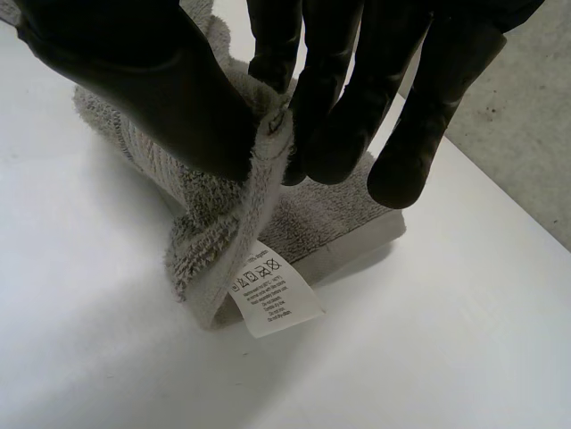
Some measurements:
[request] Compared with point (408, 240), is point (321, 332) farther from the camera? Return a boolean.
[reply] false
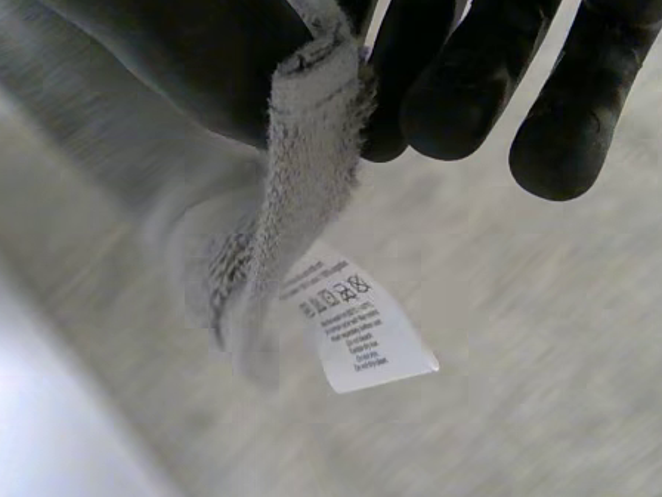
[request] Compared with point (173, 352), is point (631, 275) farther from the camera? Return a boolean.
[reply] false
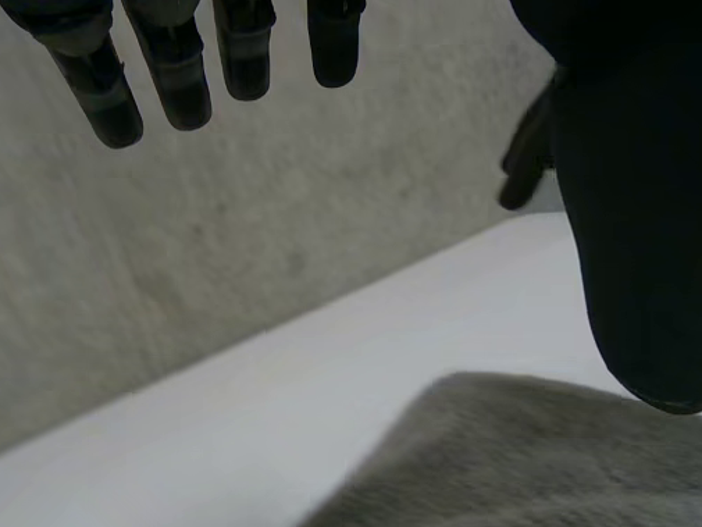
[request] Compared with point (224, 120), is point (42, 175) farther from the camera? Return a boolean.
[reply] false
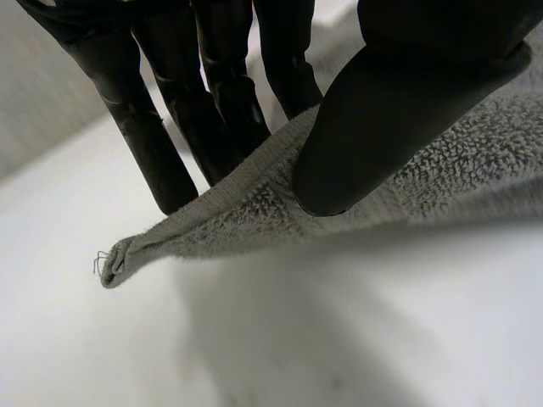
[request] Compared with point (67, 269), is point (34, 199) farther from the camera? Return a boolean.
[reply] true
